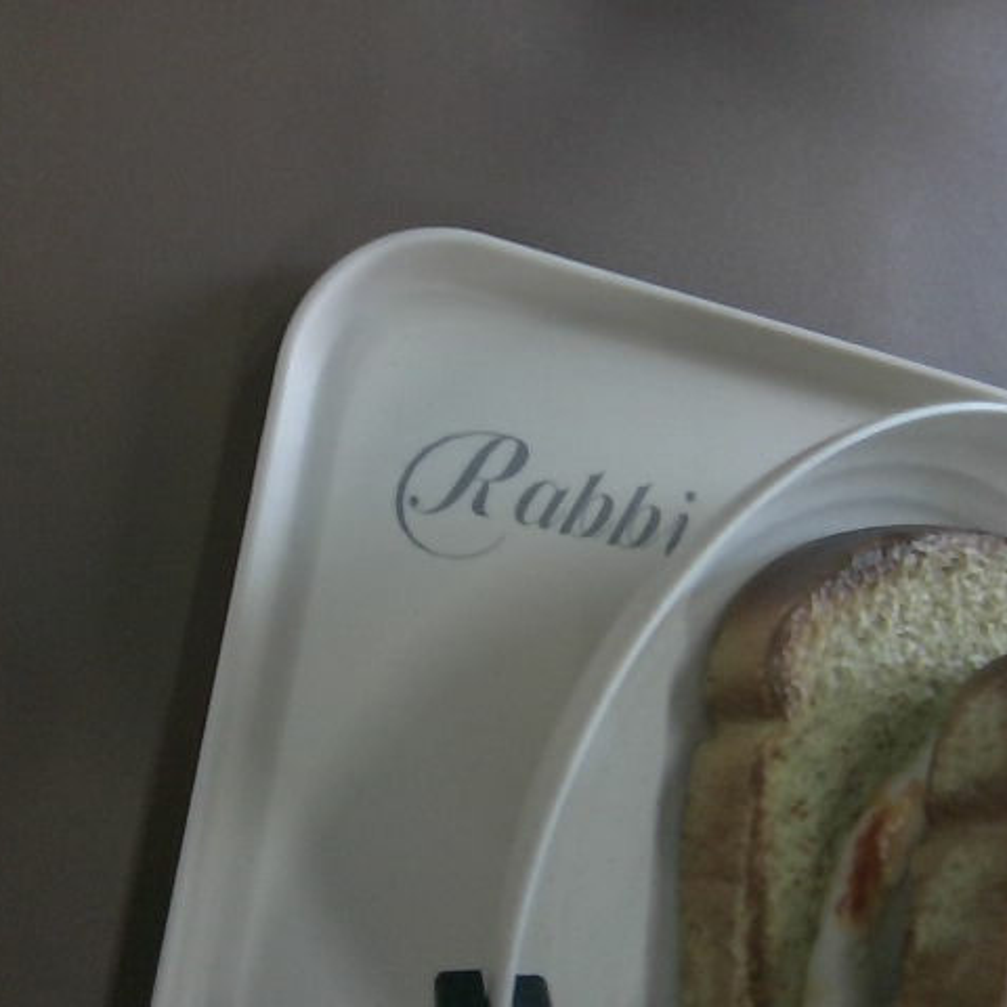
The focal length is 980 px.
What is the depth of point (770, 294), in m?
0.237
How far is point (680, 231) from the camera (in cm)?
23.1
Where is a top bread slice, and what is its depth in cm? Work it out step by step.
Location: (844, 651)
Opposite edges: (682, 905), (980, 533)
Span in the image = √((980 - 682)² + (905 - 533)²) = 477 px
Physical span ≈ 8.9 cm
Distance = focal length · physical span / span in the image = 980 · 8.9 / 477 = 18.3 cm
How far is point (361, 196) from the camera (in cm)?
20.8
